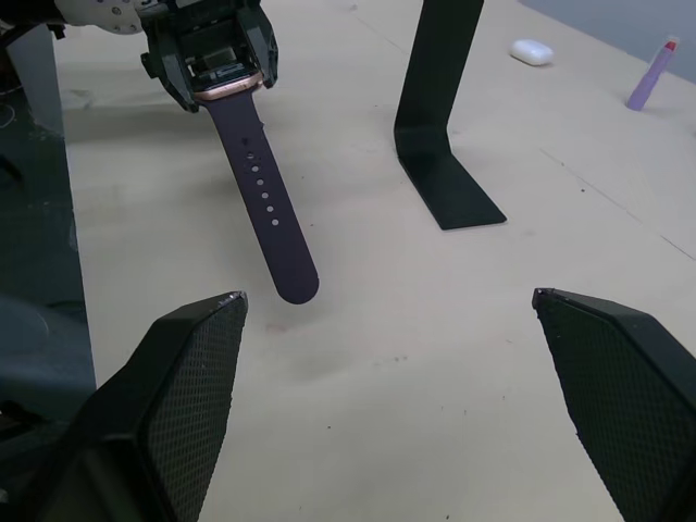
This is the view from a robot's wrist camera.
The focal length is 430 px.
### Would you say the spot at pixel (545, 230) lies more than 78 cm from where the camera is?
no

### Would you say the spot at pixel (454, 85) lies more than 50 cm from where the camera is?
no

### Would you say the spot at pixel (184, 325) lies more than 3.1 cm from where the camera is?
yes

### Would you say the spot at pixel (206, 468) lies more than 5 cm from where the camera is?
yes

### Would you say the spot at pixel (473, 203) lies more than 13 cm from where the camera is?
yes

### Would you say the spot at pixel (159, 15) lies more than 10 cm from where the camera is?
yes

